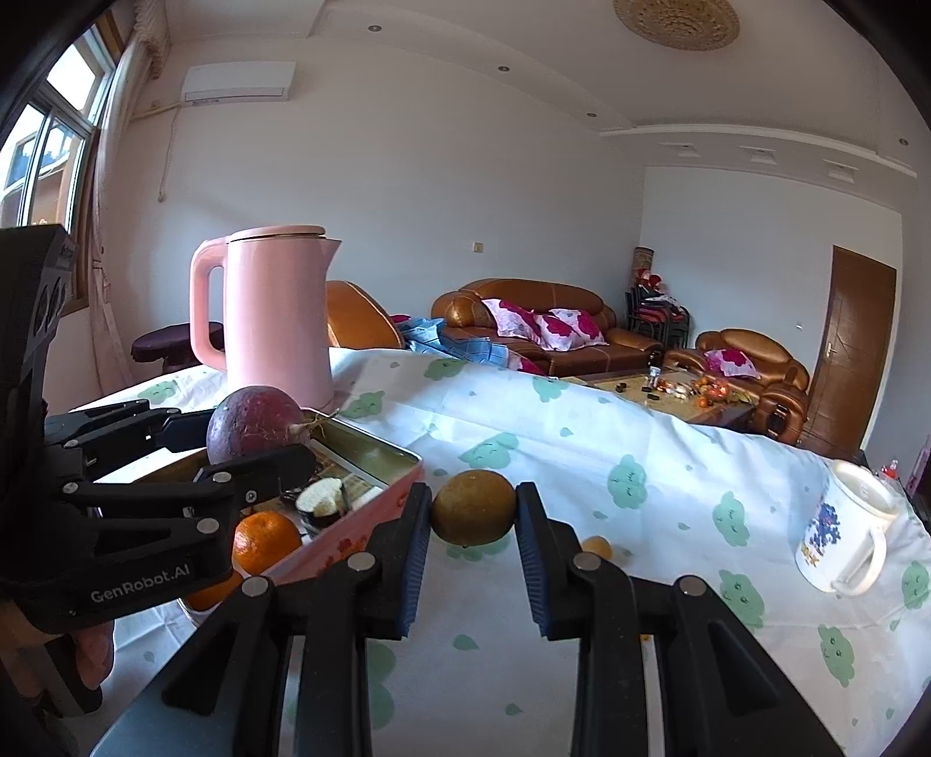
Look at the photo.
### Can I get the width of the small brown-yellow fruit @ (473,510) in metres? Number only.
0.026

### Give an estimate of the distance between the orange @ (266,537) and the small brown-yellow fruit @ (473,510). Measure in metres. Number only.
0.147

### What's the distance to the purple fruit @ (253,418) from the camera position in metres? Number only.
0.129

### The small brown-yellow fruit @ (473,510) is how far from the camera in metres? Number only.
0.105

